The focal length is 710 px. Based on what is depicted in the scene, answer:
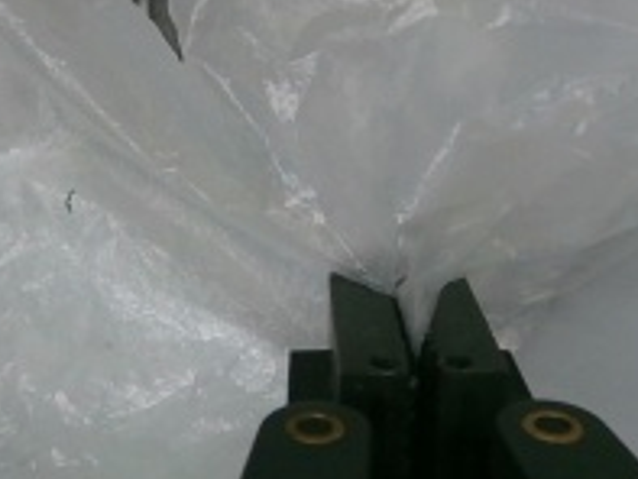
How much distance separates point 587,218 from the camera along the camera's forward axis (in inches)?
5.15

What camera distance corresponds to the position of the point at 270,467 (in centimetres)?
6.5

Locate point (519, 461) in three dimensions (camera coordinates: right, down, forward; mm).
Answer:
(19, 21, 64)

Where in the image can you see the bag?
(127, 189)

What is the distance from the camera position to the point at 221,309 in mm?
140

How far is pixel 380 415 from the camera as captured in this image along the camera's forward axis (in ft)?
0.261

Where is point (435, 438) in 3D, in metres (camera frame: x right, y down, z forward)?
(0.013, 0.022, 0.078)

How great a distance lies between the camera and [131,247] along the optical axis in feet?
0.478

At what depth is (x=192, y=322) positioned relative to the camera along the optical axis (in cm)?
14.0

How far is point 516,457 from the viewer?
6.5cm

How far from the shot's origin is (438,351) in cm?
8.1
